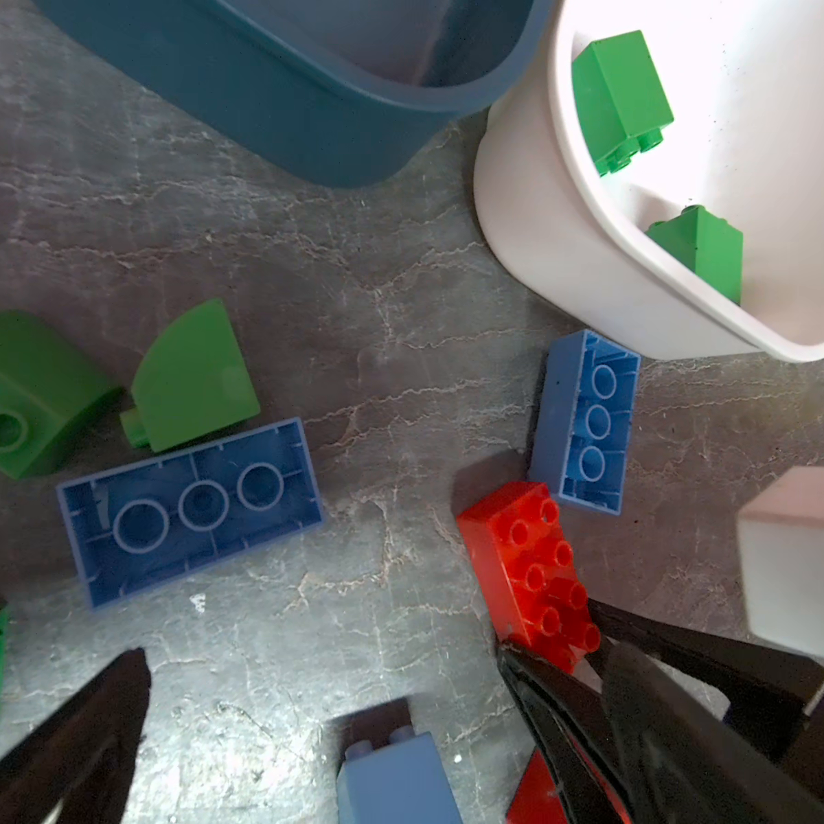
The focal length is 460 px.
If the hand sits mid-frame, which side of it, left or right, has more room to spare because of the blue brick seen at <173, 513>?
Right
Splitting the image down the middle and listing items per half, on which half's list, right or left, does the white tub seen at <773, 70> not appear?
Left
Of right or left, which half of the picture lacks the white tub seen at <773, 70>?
Left
